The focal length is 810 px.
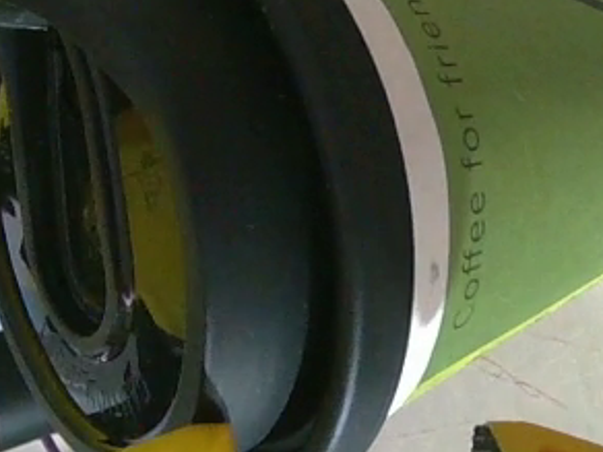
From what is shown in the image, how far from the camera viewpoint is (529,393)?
0.218 metres

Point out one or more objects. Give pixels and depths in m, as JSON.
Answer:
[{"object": "cup", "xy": [540, 149], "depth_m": 0.106}]

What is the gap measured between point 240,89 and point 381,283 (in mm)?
25

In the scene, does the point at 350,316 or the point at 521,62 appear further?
the point at 521,62

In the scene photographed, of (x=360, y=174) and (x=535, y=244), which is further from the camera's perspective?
(x=535, y=244)

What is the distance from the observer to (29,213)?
0.401ft

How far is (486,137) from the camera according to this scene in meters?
0.099

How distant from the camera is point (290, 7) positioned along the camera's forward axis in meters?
0.087

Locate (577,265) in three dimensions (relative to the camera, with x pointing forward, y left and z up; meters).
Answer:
(0.121, -0.041, -0.006)

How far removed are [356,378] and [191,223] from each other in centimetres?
2.5

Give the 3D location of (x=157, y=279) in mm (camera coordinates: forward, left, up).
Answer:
(103, 18, -7)

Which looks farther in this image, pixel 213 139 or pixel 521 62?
pixel 521 62

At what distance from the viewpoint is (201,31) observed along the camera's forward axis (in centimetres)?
8.8

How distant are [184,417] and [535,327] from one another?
0.458 ft

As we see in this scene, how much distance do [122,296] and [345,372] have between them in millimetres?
35

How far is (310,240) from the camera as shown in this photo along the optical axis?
0.088 metres

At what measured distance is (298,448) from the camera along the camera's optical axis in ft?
0.318

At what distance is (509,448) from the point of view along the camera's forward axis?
0.268 feet
